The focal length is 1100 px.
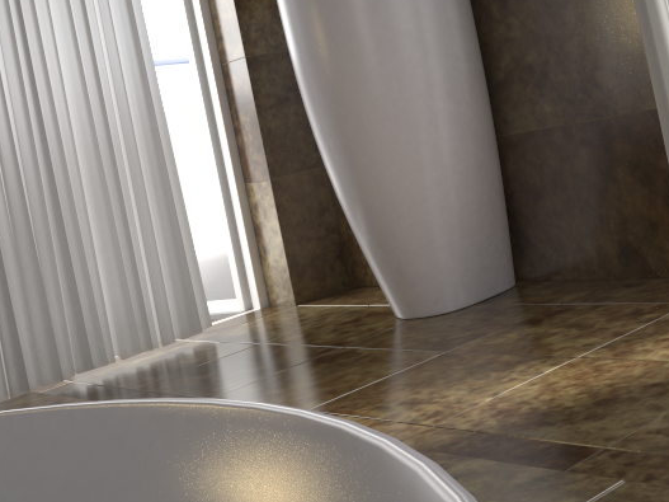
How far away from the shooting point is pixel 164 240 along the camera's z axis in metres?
2.90

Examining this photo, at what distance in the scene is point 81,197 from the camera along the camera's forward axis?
9.12ft

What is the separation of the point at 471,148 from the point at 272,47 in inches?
35.8

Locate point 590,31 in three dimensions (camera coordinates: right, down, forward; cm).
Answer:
(57, -48, 237)

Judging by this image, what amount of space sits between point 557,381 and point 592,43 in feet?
2.93

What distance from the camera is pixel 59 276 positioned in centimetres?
277

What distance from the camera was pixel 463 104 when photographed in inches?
97.1

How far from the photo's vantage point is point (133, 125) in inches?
114

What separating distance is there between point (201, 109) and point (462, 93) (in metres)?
1.06

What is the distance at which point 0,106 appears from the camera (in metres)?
2.64

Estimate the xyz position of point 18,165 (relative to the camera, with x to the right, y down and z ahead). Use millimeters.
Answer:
(-753, -205, 2669)

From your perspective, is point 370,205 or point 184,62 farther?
point 184,62

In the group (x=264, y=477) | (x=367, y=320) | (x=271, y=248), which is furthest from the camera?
(x=271, y=248)

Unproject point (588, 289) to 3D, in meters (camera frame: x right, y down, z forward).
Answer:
(0.56, 0.08, 2.46)

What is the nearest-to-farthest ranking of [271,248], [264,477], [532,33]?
[264,477] → [532,33] → [271,248]

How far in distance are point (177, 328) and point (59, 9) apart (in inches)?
34.2

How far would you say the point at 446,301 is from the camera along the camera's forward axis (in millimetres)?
2551

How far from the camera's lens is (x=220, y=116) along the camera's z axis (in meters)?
3.23

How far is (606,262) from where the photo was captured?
251 cm

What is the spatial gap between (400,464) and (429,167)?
1.61 metres

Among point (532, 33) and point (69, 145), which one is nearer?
point (532, 33)

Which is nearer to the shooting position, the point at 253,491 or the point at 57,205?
the point at 253,491

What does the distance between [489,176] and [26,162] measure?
1107 millimetres
